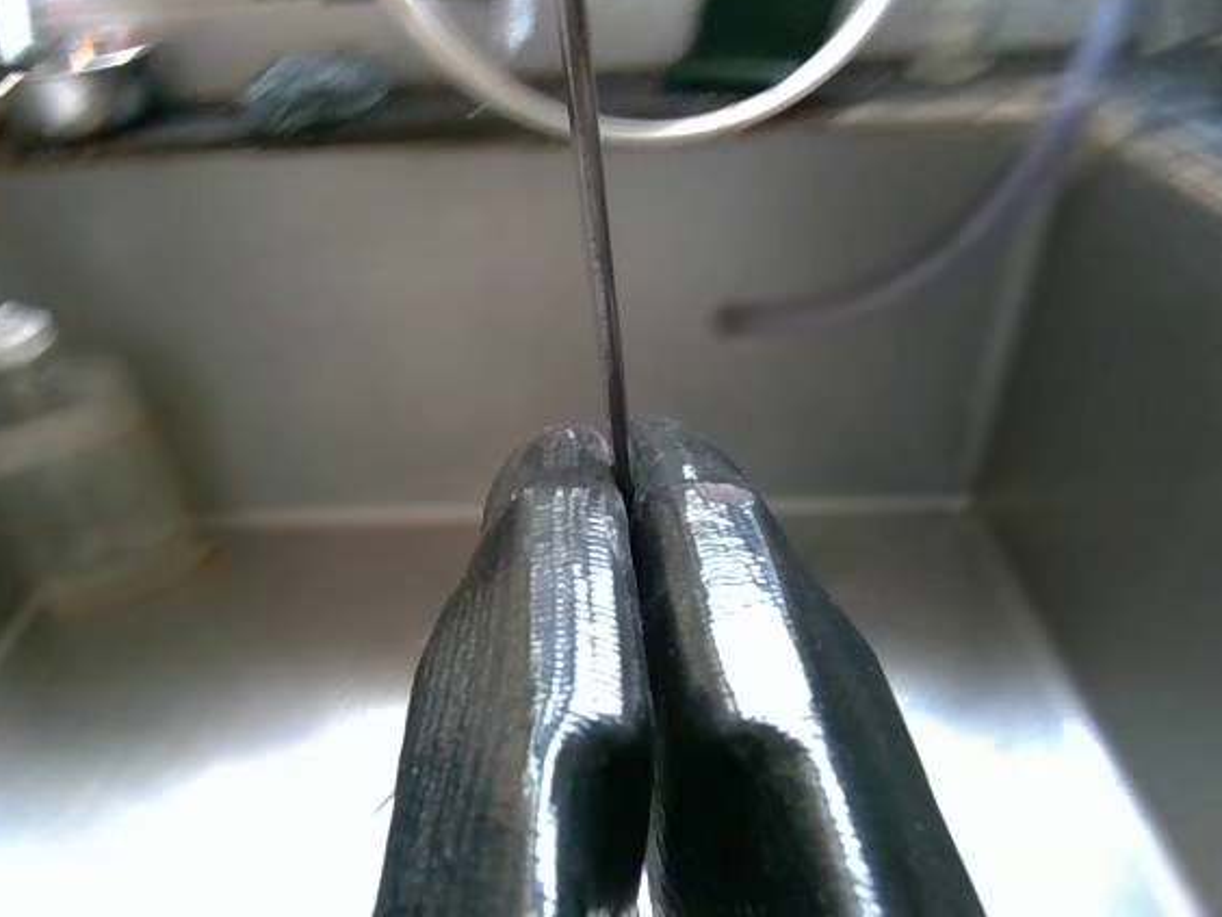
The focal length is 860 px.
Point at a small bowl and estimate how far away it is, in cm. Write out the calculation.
Pixel: (59, 102)
Edge pixels: (6, 111), (151, 85)
Size in pixels = sqrt((151 - 6)^2 + (111 - 85)^2) = 147 px
Actual size: about 6.8 cm
Depth = focal length * actual size / size in pixels = 860 * 6.8 / 147 = 39.8 cm
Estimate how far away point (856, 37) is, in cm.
35.5
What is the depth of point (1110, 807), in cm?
33.7
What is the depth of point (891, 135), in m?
0.374
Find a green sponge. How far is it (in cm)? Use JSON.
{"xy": [768, 11], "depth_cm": 39.0}
